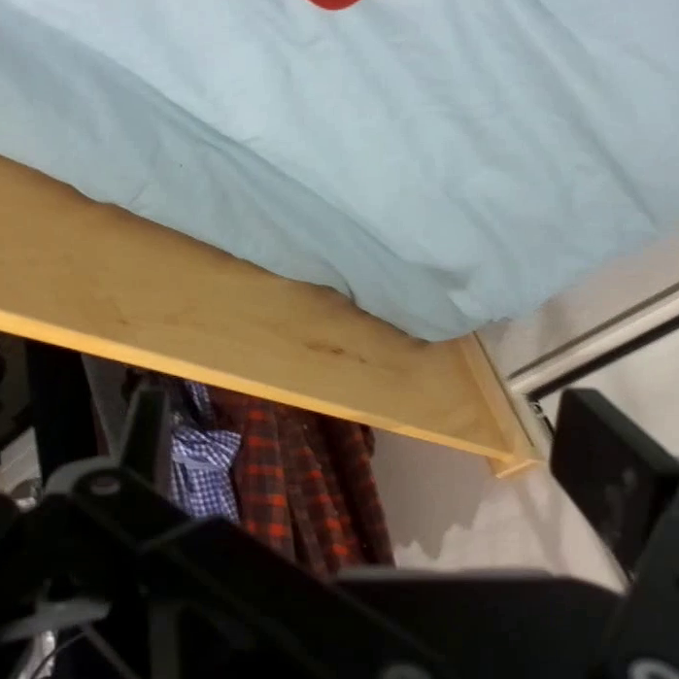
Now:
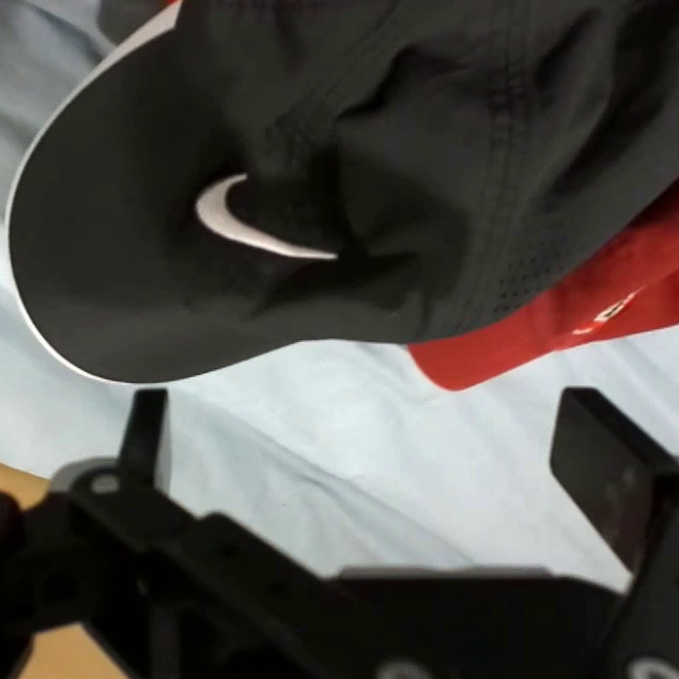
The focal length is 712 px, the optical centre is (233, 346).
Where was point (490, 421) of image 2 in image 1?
[378, 69]
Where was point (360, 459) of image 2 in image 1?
[253, 117]
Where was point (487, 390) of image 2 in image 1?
[369, 26]
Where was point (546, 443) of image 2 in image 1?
[437, 97]
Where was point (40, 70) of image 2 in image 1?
out of view
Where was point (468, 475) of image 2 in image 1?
[363, 136]
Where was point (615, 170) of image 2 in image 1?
out of view
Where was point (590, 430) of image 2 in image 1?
on the gripper
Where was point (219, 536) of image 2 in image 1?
on the gripper
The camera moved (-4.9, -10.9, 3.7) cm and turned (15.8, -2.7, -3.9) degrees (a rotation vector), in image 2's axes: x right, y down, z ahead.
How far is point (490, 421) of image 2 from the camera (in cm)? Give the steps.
Same point in image 1: (378, 69)
Lens distortion: small
Without the rotation = (378, 69) rotated by (-15.8, 2.7, 3.9) degrees = (414, 287)
Shift in y = 287 - 421 = -134 px
Pixels from centre = 287 - 346 = -59 px
Depth = (focal length · move down - pixels from centre · move ahead) / shift = (712 · (-10.9) - (-59) · 3.7) / (-134) = (-7760.8 - (-218.3)) / (-134) = -7542.5 / (-134) = 56.3 cm
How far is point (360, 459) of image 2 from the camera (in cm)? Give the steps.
Same point in image 1: (253, 117)
Lens distortion: small
Without the rotation = (253, 117) rotated by (-15.8, 2.7, 3.9) degrees = (293, 323)
Shift in y = 323 - 459 = -136 px
Pixels from centre = 323 - 346 = -23 px
Depth = (focal length · move down - pixels from centre · move ahead) / shift = (712 · (-10.9) - (-23) · 3.7) / (-136) = (-7760.8 - (-85.1)) / (-136) = -7675.7 / (-136) = 56.4 cm
